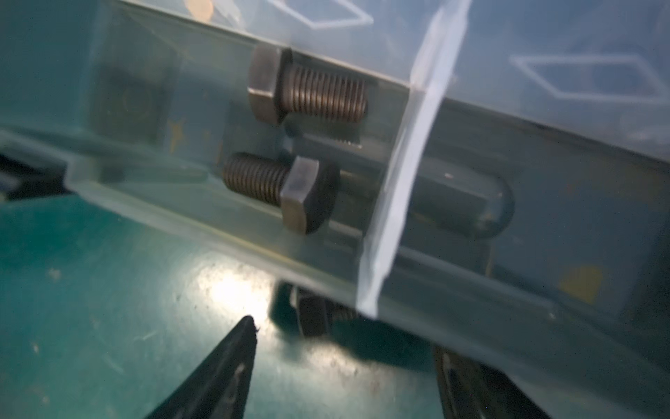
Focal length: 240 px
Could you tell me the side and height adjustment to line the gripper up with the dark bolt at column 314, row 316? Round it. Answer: Left 0.01 m, up 0.02 m
